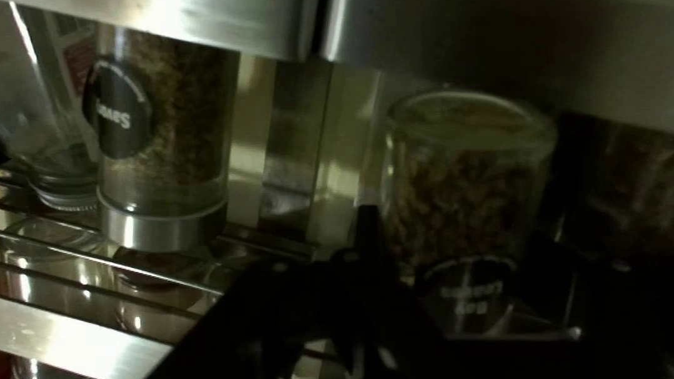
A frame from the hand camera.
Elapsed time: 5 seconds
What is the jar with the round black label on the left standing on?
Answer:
A metal wire rack
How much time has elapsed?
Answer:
5 seconds have elapsed.
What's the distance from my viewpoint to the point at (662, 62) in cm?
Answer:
9.4
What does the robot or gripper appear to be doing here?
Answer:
It seems to be picking up a spice jar from the rack or putting one back.
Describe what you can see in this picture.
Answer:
Several glass spice jars with black labels stand upside down in a shiny metal rack, with a dark gripper in front of the jar on the right.
